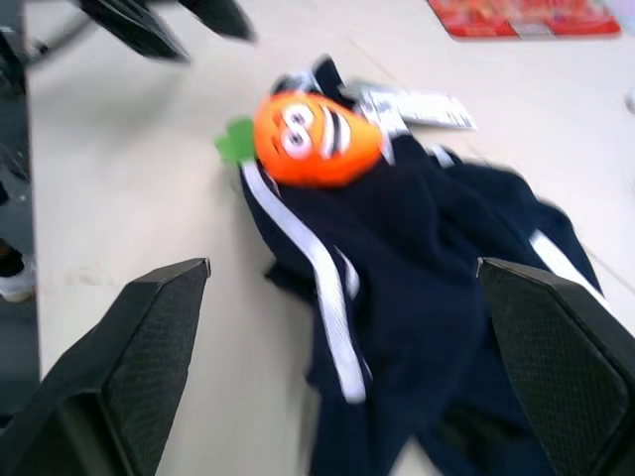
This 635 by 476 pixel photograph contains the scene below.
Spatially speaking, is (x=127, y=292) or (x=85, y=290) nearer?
(x=127, y=292)

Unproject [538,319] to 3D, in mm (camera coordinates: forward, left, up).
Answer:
(76, -44, -16)

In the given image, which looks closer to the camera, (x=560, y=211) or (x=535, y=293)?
(x=535, y=293)

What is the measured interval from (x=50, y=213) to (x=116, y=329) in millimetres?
314

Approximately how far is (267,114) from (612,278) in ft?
0.951

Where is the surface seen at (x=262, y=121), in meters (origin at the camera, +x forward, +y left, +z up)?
(0.276, 0.037, 0.082)

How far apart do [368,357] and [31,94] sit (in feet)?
1.481

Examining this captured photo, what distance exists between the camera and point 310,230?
0.231m

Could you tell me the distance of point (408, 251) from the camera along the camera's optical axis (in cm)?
23.5

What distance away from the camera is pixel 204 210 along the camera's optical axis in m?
0.320

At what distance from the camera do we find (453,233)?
0.246 metres

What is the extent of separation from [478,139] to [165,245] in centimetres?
31.6

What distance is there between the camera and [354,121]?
27.6 cm

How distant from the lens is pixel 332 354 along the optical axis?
0.183 metres

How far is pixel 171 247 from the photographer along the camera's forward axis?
29.5cm

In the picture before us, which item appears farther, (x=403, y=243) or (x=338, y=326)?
(x=403, y=243)

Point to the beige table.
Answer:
(130,189)

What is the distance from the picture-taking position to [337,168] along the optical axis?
0.272 meters
